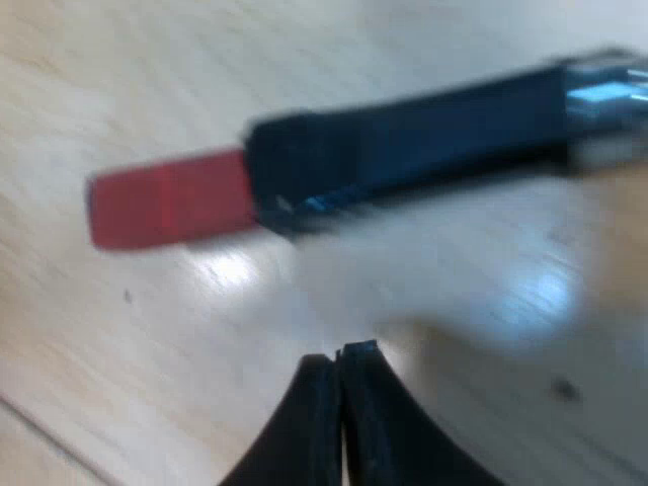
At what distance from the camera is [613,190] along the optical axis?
0.137 meters

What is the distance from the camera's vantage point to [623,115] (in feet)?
0.388

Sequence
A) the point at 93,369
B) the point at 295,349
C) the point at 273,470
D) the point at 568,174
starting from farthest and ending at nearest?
the point at 93,369, the point at 295,349, the point at 568,174, the point at 273,470

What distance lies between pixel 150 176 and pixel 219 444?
0.253ft

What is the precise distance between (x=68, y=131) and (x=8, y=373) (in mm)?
82

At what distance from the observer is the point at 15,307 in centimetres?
20.4

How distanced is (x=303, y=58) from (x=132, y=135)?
0.195 ft

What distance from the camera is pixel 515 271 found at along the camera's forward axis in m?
0.144

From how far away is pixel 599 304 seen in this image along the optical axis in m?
0.138

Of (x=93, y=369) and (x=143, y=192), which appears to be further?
(x=93, y=369)

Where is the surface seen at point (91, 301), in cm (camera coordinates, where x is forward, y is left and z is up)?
(19.2, 7.5, -1.5)

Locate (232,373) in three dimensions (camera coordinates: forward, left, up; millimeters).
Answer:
(173, 28, -33)

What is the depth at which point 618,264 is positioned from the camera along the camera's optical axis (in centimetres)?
13.6

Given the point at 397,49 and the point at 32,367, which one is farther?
the point at 32,367

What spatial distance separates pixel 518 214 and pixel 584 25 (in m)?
0.044

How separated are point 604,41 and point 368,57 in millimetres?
55

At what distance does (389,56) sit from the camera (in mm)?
156

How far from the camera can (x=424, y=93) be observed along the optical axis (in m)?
0.153

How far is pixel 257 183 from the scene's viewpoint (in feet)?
0.456

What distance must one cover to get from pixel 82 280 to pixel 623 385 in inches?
6.07

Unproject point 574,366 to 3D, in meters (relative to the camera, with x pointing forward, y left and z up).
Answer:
(0.140, -0.054, -0.025)

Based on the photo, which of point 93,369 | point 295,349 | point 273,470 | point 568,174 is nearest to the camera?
point 273,470
